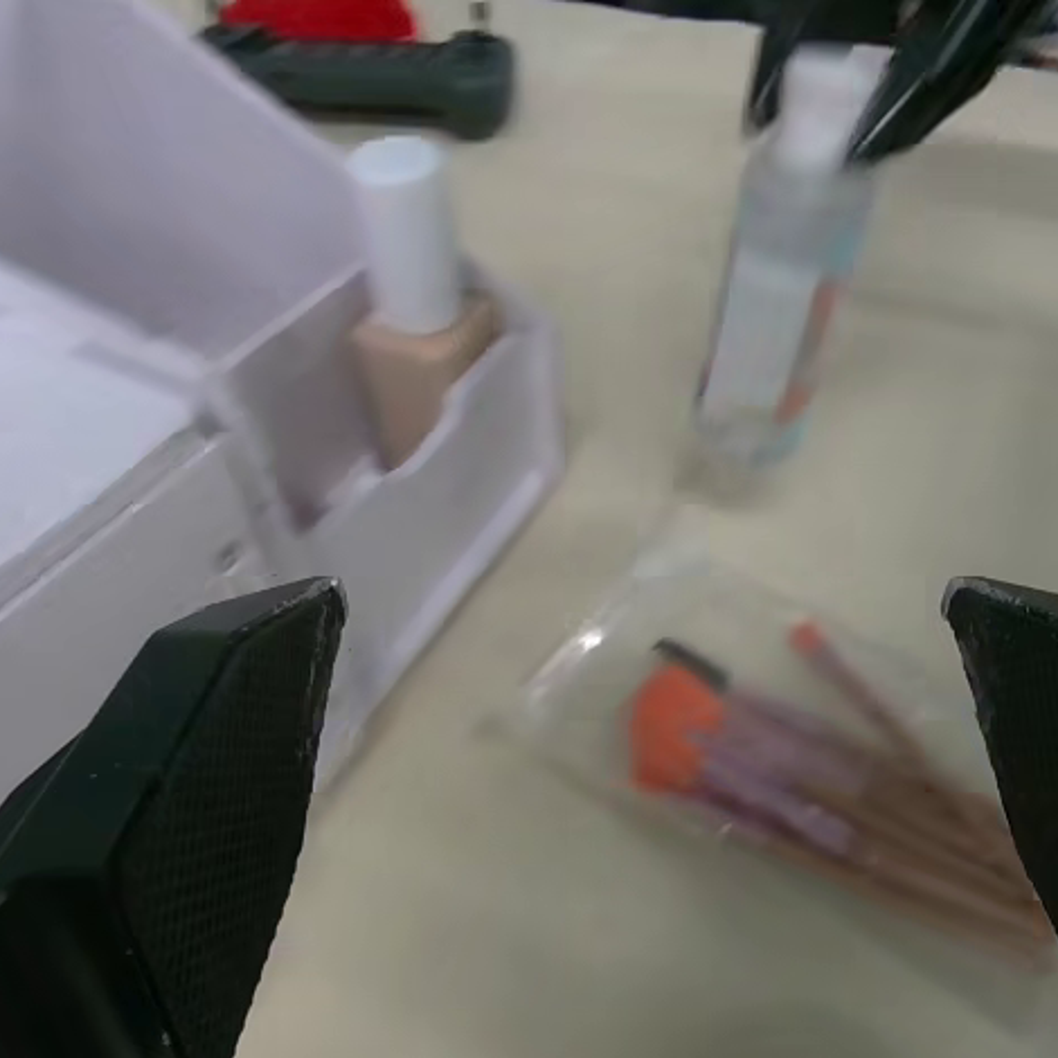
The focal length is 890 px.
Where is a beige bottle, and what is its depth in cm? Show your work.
Position in the image: (426, 327)
Endpoints: (380, 141), (443, 399)
Size in pixels = sqrt((443 - 380)**2 + (399 - 141)**2) = 266 px
Real size ~ 6.8 cm
Distance = focal length * real size / size in pixels = 890 * 6.8 / 266 = 22.8 cm
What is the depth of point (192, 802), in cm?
6.4
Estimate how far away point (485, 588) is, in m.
0.28
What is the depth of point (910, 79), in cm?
19.8
